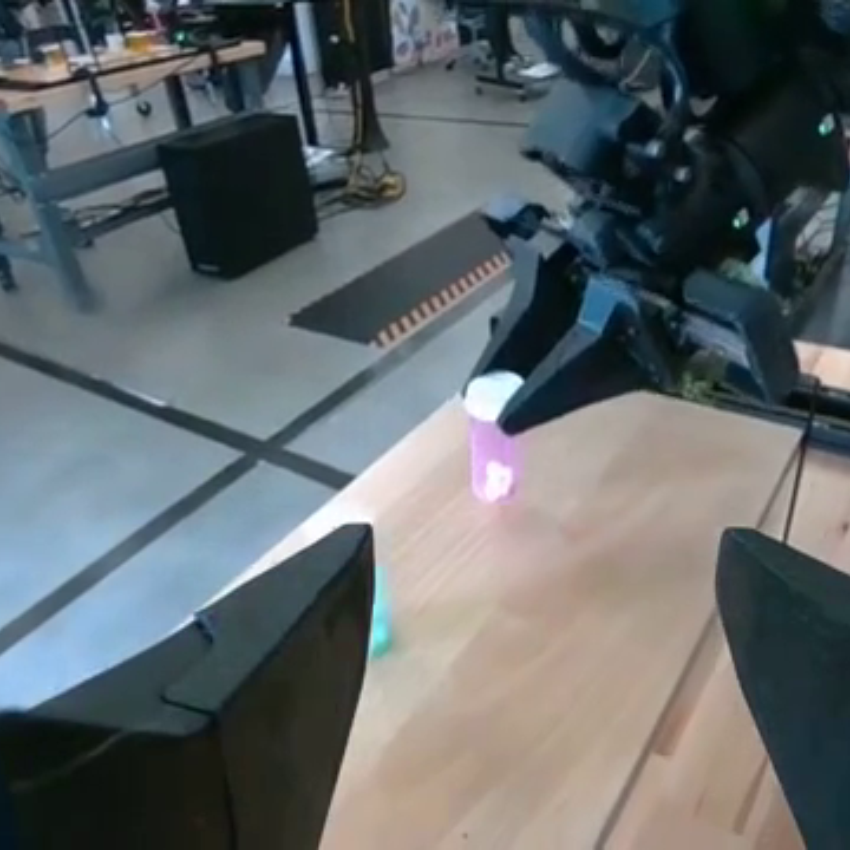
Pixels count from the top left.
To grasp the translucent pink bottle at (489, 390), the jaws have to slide left.
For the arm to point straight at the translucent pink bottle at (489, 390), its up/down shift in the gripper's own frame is 49 millimetres down.
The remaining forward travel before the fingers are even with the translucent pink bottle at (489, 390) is 247 millimetres.
